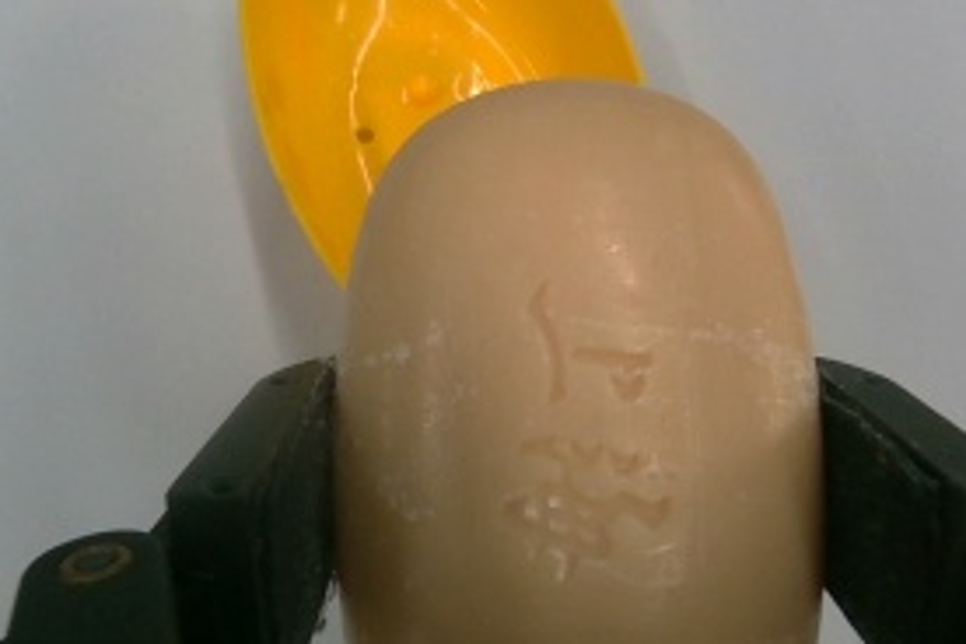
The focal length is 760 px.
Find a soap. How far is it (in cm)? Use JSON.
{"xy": [575, 449], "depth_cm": 7.4}
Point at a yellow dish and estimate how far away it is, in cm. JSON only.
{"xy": [386, 33], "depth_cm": 17.6}
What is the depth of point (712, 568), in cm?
7.5
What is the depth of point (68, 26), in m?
0.204
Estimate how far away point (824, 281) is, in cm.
20.6
